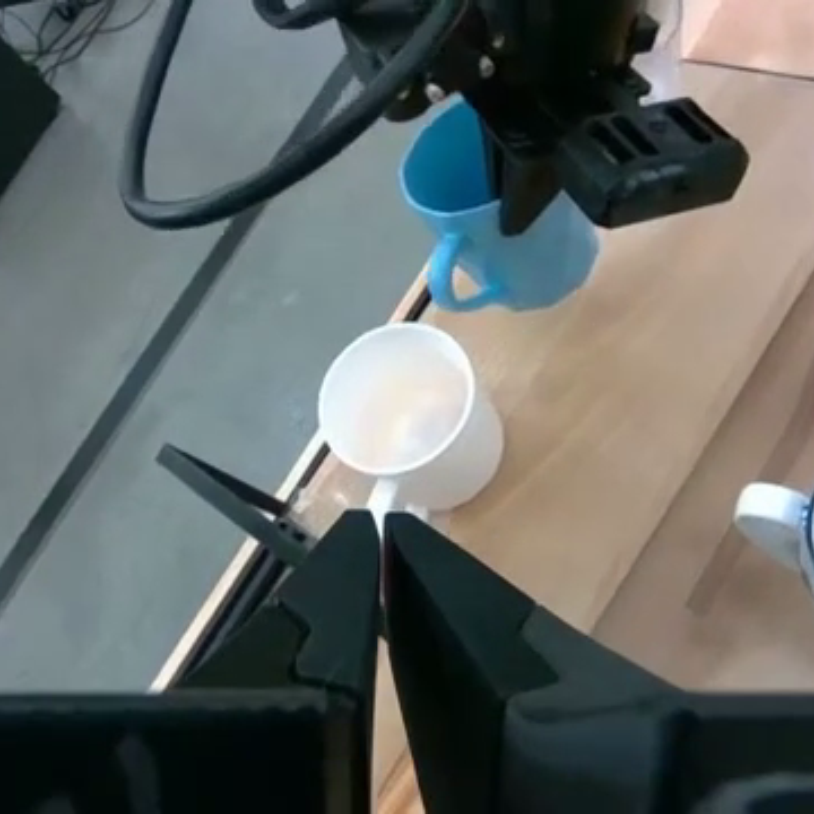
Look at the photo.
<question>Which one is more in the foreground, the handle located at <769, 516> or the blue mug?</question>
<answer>The handle.</answer>
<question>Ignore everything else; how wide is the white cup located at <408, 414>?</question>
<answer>81 mm.</answer>
